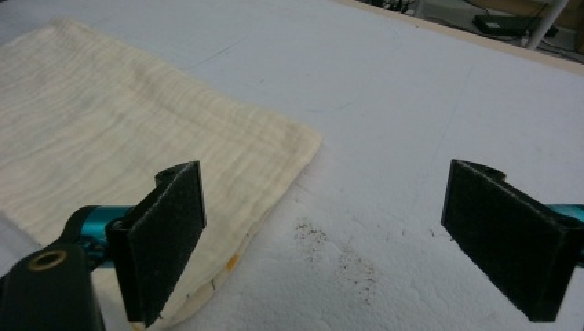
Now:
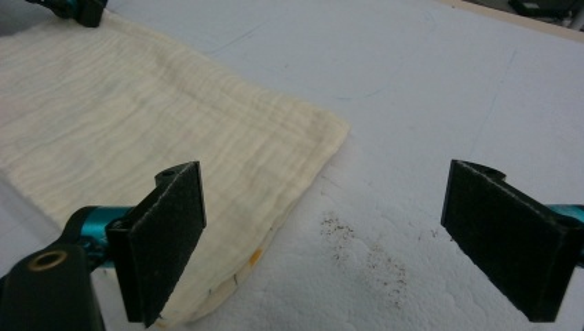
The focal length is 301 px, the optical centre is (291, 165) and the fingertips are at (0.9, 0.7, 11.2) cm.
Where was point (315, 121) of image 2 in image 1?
[289, 133]
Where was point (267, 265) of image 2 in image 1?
[244, 269]
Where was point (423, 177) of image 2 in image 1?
[390, 183]
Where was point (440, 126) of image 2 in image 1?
[405, 135]
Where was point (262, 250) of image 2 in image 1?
[239, 255]
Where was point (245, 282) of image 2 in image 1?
[223, 286]
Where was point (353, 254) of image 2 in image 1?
[325, 256]
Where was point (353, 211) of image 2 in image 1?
[325, 216]
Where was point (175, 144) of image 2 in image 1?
[153, 156]
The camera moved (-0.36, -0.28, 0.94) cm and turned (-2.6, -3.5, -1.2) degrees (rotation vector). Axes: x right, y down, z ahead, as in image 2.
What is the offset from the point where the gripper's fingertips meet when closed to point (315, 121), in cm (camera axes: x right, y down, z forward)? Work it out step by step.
In image 1: (289, 133)
Lens distortion: small
Without the rotation = (289, 133) rotated by (2.6, 3.5, 1.2) degrees = (308, 119)
Disparity in x = 308 − 315 = -7 px, too small to triangulate
Estimated depth ≈ 20.1 cm
Right of the camera = (x − centre x) × depth ÷ focal length = (315 − 291) × 20.1 ÷ 301 = 1.6 cm
Down from the camera = (y − centre y) × depth ÷ focal length = (121 − 165) × 20.1 ÷ 301 = -2.9 cm
Offset = (right, down, depth) − fingertips = (1.6, -2.9, 20.1) − (0.9, 0.7, 11.2) = (0.7, -3.6, 8.9) cm
Between the fingers? no
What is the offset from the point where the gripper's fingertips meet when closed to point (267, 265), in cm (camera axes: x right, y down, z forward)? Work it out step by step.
In image 1: (244, 269)
Lens distortion: small, but the parallax is too slight for a reliable depth
Estimated depth ≈ 14.1 cm
Right of the camera = (x − centre x) × depth ÷ focal length = (267 − 291) × 14.1 ÷ 301 = -1.1 cm
Down from the camera = (y − centre y) × depth ÷ focal length = (265 − 165) × 14.1 ÷ 301 = 4.7 cm
Offset = (right, down, depth) − fingertips = (-1.1, 4.7, 14.1) − (0.9, 0.7, 11.2) = (-2.0, 4.0, 2.9) cm
Between the fingers? no
